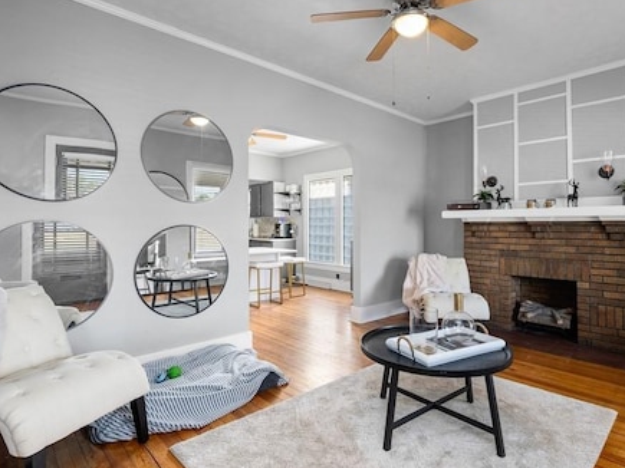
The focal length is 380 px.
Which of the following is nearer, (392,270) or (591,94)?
(591,94)

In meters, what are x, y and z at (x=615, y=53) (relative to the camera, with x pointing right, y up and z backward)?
(2.77, 1.65, -3.21)

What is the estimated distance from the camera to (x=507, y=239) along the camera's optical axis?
4223 mm

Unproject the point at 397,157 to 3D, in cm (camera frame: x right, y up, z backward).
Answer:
(118, 106, -511)

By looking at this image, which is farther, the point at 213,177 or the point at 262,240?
the point at 262,240

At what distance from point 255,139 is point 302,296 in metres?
2.84

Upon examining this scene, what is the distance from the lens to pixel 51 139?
268 cm

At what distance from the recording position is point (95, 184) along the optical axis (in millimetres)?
2847

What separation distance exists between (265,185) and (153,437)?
6166 millimetres

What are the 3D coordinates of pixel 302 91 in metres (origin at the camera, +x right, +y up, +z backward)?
(-0.09, 1.52, -4.02)

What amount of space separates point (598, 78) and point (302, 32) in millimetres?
2938

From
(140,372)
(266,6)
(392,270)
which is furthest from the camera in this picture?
(392,270)

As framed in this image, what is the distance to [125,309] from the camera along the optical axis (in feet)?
9.89

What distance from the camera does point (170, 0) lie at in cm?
276

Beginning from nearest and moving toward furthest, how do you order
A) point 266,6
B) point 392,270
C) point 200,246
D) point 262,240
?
point 266,6, point 200,246, point 392,270, point 262,240

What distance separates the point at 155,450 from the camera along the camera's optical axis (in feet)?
7.18

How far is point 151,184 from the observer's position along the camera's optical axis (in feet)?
10.2

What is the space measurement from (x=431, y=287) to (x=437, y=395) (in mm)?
1725

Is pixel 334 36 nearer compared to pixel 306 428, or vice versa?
pixel 306 428

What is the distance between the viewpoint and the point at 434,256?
440 cm

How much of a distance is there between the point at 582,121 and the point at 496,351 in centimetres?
289

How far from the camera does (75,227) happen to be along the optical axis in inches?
110

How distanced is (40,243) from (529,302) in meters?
4.68
